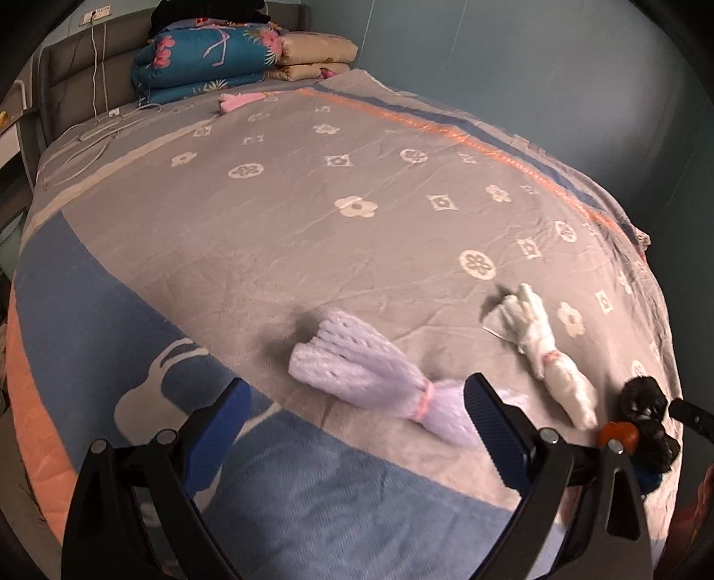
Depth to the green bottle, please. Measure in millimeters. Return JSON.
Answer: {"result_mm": null}
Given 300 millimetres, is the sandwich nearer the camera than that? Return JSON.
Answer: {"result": null}
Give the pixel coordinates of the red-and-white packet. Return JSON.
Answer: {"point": null}
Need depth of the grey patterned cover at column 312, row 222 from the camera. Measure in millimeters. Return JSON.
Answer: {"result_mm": 271}
